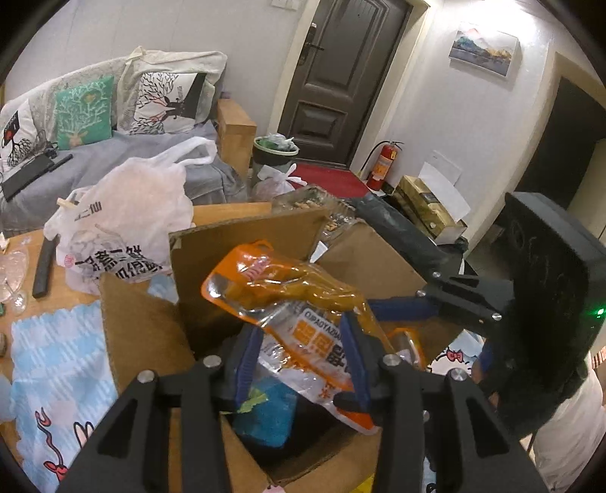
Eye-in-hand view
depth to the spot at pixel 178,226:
24 centimetres
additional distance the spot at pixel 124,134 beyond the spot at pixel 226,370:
77 centimetres
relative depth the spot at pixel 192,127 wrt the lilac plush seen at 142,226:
No lilac plush in view
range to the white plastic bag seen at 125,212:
18 centimetres
